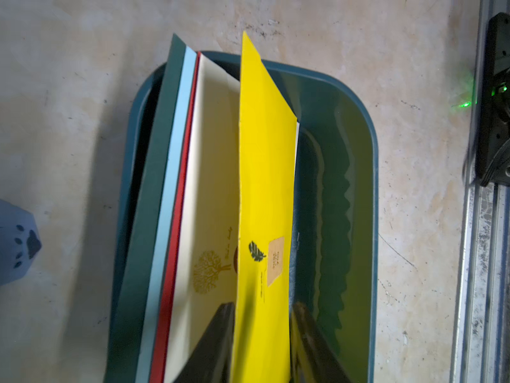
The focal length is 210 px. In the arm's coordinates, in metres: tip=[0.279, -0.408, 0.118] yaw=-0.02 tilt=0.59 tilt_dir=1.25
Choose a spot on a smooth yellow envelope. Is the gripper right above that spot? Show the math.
Smooth yellow envelope: pixel (265, 149)
Going straight down, the gripper lands at: (244, 262)
Error right in the image ≈ 0.000 m
Error up in the image ≈ 0.068 m
Image right, in the arm's axes = (cos(yaw), sin(yaw)) = (cos(-0.02), sin(-0.02)) = (1.000, -0.020)
Image up, in the arm's axes = (-sin(yaw), cos(yaw)) = (0.020, 1.000)
Move = error right × image right + error up × image up = 0.000 × (1.000, -0.020) + 0.068 × (0.020, 1.000) = (0.001, 0.068) m
New position = tip + move = (0.279, -0.408) + (0.001, 0.068) = (0.280, -0.340) m
Length of the move = √(0.001² + 0.068²) = 0.068 m
Lined up (within 0.02 m)? 0.068 ≥ 0.02, so no
